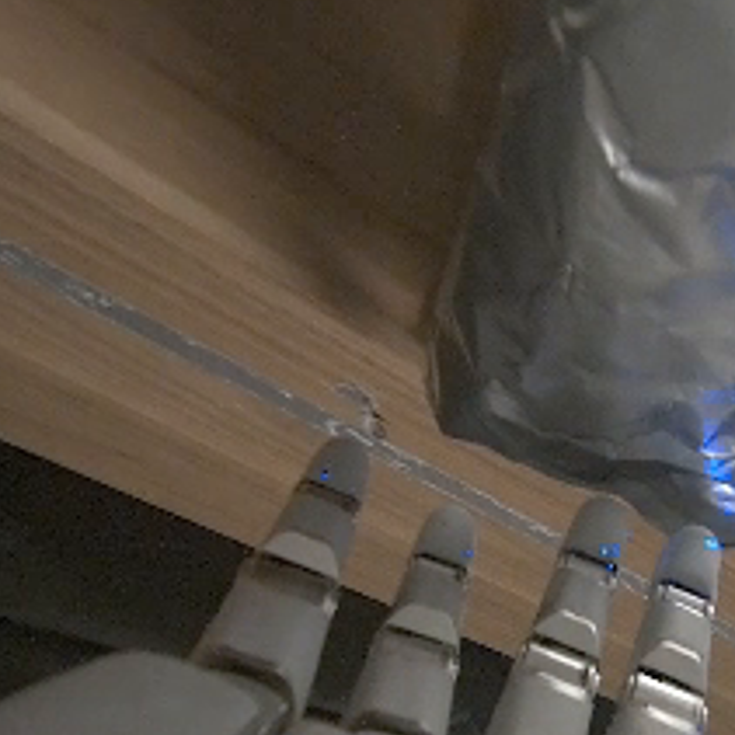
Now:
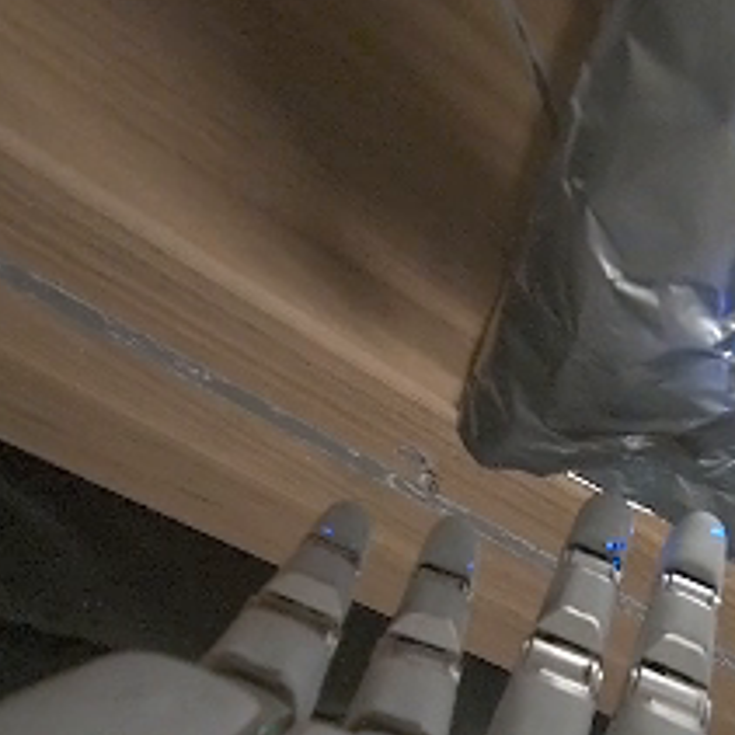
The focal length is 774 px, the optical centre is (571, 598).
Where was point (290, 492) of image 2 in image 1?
[224, 449]
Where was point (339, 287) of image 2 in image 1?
[238, 169]
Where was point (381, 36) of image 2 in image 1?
out of view
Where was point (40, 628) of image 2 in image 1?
out of view
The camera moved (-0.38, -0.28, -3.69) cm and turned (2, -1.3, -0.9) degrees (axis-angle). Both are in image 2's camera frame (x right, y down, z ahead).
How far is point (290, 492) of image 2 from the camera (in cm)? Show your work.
In image 1: (224, 449)
Lens distortion: small, but non-square pixels can throw off triangulation
Depth by eye ≈ 38.0 cm
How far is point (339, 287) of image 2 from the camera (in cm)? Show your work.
In image 1: (238, 169)
Lens distortion: small, but non-square pixels can throw off triangulation
Depth by eye ≈ 20.3 cm
